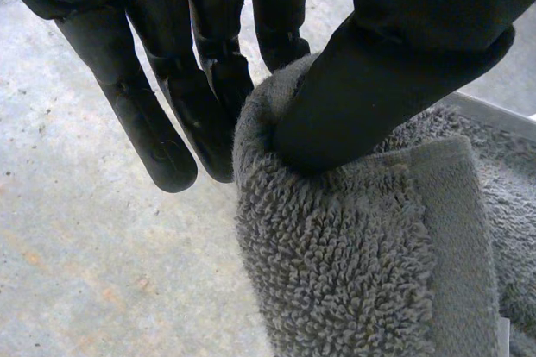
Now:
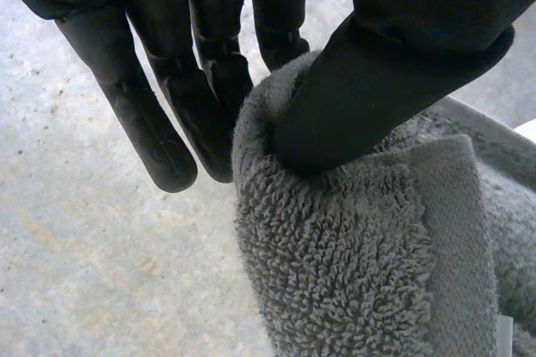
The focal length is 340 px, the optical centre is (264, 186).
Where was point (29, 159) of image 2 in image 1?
[18, 179]
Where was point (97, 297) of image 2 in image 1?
[92, 316]
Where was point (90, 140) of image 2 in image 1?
[79, 159]
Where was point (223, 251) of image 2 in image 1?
[218, 264]
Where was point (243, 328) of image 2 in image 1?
[241, 341]
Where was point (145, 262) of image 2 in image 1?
[139, 279]
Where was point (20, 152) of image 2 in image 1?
[8, 173]
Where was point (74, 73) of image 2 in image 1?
[61, 92]
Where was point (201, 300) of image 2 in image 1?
[197, 315]
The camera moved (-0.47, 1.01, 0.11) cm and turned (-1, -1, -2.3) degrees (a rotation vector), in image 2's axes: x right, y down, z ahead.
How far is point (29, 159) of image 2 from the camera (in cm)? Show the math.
Same point in image 1: (18, 179)
Lens distortion: small
Without the rotation = (18, 179) rotated by (1, 1, 2.3) degrees = (27, 164)
Disparity in y = 164 - 159 = 5 px, too small to triangulate
Depth by eye: about 64.8 cm
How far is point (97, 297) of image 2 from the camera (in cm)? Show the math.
Same point in image 1: (92, 316)
Lens distortion: small
Without the rotation = (92, 316) rotated by (1, 1, 2.3) degrees = (96, 301)
Disparity in y = 301 - 297 = 4 px, too small to triangulate
Depth by eye: about 63.8 cm
